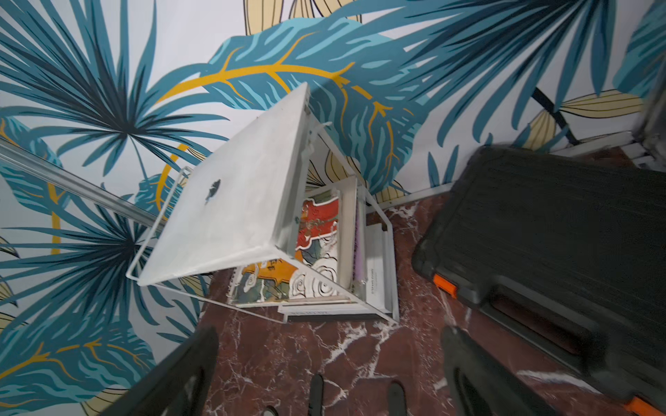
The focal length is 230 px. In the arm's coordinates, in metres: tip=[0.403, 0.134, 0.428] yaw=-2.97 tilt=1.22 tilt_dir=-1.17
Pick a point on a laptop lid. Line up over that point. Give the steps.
Laptop lid: at (230, 201)
Going straight down, the gripper lands at: (467, 393)
Error right in the image ≈ -0.149 m
Error up in the image ≈ 0.154 m
Image right, in the arm's axes = (cos(yaw), sin(yaw)) = (cos(-2.97), sin(-2.97)) = (-0.985, -0.171)
Image up, in the arm's axes = (-sin(yaw), cos(yaw)) = (0.171, -0.985)
Move = error right * image right + error up * image up = -0.149 * (-0.985, -0.171) + 0.154 * (0.171, -0.985) = (0.173, -0.126) m
Goal = tip + move = (0.403, 0.134) + (0.173, -0.126) = (0.576, 0.008) m
Length of the move = sqrt(0.173^2 + (-0.126)^2) = 0.214 m
Lined up before moving (within 0.02 m)? 0.214 >= 0.02, so no
